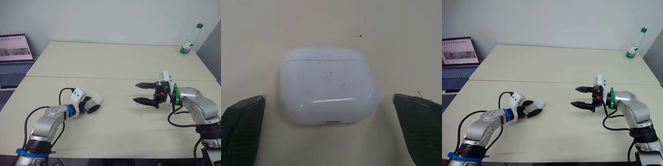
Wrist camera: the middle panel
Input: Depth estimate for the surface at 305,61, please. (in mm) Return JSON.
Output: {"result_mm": 95}
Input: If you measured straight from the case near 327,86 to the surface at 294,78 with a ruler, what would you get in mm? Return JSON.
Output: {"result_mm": 17}
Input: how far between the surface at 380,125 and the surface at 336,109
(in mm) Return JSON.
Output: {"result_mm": 32}
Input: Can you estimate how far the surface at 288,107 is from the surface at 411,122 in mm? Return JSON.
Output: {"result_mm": 55}
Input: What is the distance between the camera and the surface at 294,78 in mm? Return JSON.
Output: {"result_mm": 89}
